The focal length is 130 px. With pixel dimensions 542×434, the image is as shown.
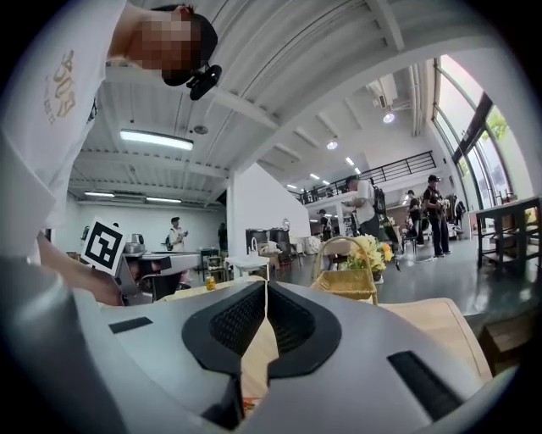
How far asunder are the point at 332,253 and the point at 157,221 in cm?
530.3

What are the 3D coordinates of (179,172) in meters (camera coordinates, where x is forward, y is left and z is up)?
(2.822, 2.325, 1.192)

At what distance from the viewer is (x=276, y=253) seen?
2.392m

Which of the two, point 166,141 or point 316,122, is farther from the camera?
point 316,122

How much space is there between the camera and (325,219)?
12.011 feet

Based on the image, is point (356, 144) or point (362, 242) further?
point (356, 144)

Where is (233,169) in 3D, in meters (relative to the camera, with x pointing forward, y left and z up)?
(2.758, 0.811, 1.125)

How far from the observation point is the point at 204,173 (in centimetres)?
267.1

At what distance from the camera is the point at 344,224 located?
5402 millimetres

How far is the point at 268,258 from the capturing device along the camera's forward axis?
187.4cm

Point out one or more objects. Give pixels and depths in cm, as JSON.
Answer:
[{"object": "basket", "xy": [347, 275], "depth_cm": 36.9}]

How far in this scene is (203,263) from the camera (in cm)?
316.2

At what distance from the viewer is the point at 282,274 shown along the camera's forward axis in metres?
2.528

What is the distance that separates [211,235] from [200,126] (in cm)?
415.8

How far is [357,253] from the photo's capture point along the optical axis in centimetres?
39.5

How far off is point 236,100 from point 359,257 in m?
1.914

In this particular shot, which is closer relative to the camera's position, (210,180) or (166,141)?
(166,141)

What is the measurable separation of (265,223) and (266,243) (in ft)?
3.180
